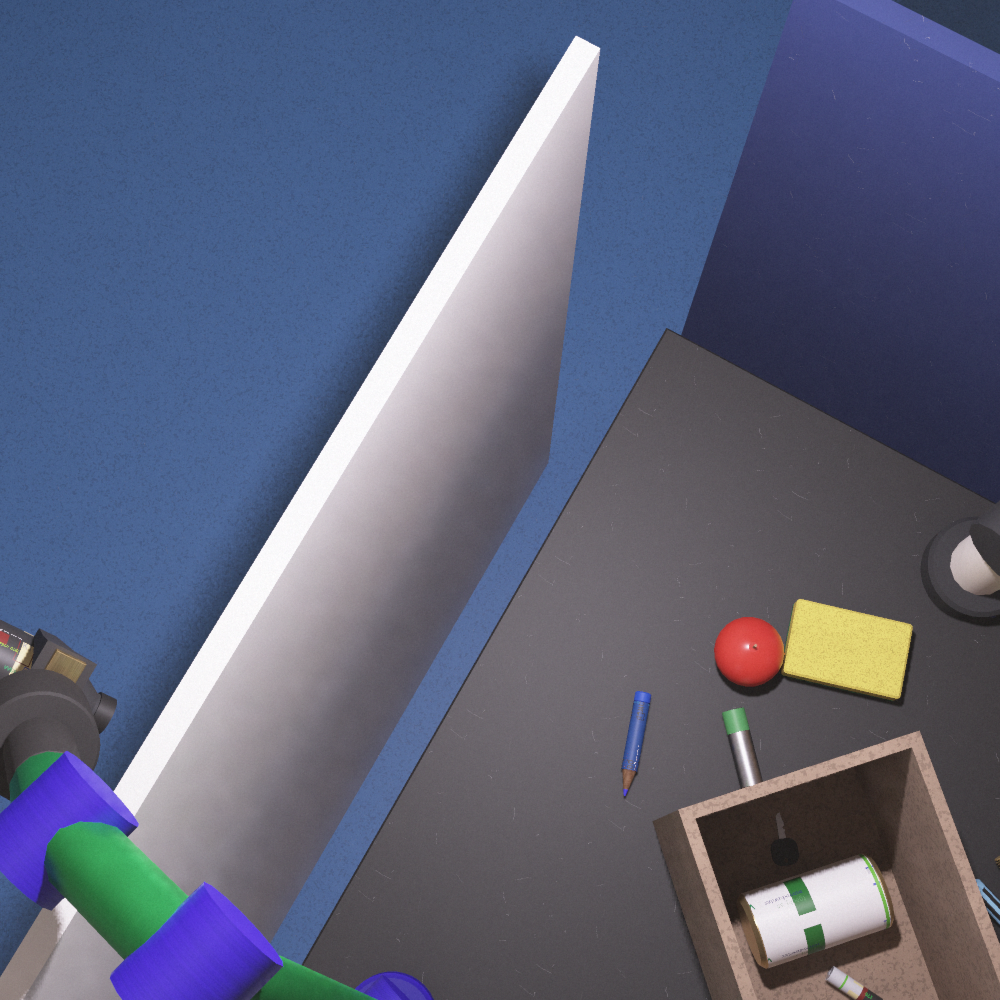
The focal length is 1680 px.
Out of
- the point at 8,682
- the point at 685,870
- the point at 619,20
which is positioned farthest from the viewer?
the point at 619,20

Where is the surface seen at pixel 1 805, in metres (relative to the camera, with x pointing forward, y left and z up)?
(2.276, 0.675, -0.414)

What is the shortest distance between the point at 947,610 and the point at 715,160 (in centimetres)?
112.8

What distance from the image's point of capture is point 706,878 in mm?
1290

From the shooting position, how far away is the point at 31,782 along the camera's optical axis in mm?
1000

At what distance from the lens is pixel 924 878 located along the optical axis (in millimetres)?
1399

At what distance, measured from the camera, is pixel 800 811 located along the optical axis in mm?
1516

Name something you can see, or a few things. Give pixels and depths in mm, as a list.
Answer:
- battery (849, 985): 1468 mm
- sponge (846, 650): 1526 mm

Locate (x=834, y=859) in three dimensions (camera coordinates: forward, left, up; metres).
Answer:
(1.506, -0.300, -0.322)

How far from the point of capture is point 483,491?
1885mm

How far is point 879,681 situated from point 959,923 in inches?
10.00

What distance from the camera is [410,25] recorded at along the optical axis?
2.541 metres

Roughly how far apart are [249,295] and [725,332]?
2.637 ft

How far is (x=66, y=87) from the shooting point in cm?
251.7

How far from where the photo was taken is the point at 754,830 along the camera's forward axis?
4.960 ft

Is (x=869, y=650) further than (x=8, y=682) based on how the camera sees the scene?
Yes

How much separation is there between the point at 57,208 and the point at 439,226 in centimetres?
56.3

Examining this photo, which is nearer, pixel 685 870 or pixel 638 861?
pixel 685 870
